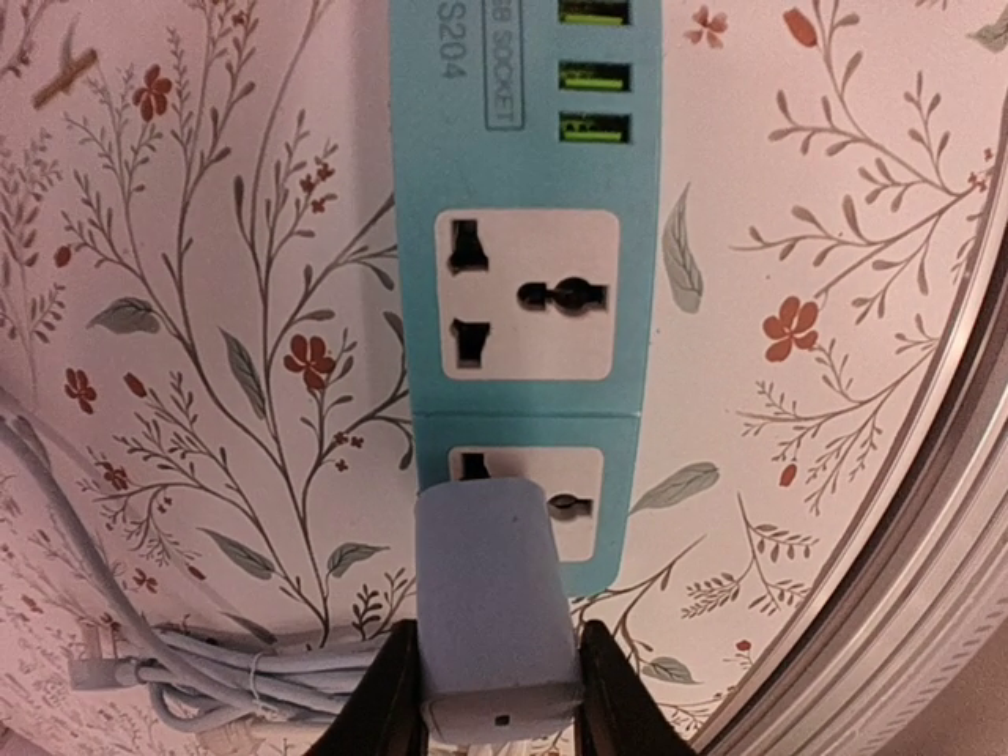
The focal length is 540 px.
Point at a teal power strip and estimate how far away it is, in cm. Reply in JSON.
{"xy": [520, 175], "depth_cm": 9.1}
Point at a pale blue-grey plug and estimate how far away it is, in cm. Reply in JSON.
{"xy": [492, 605], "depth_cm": 8.3}
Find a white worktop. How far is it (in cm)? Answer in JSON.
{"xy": [203, 189], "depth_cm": 12.2}
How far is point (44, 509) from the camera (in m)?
0.18
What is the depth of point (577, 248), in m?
0.10
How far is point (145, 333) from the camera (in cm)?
14.0
